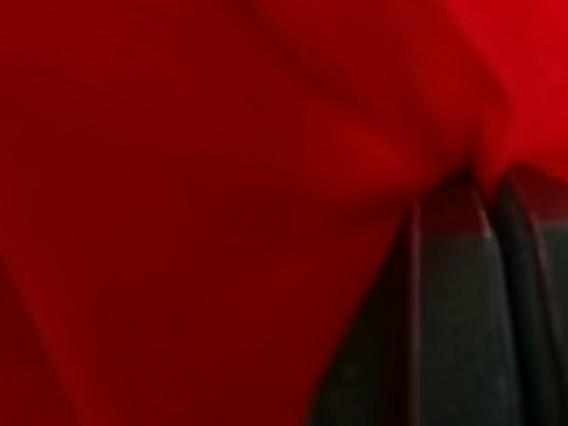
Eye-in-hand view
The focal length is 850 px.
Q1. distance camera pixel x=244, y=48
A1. 9.9 cm

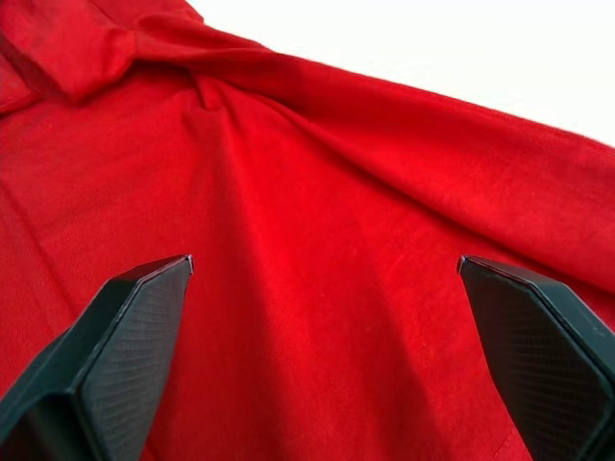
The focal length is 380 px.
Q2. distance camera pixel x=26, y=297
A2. 14.1 cm

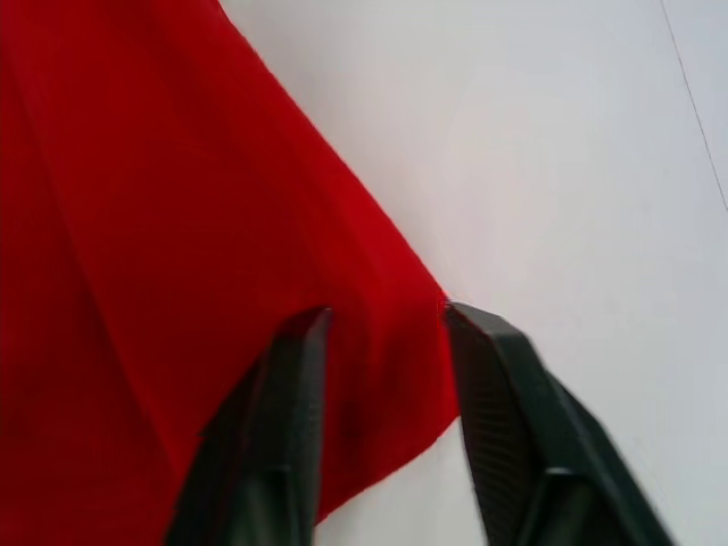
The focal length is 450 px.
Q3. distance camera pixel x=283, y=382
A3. 6.6 cm

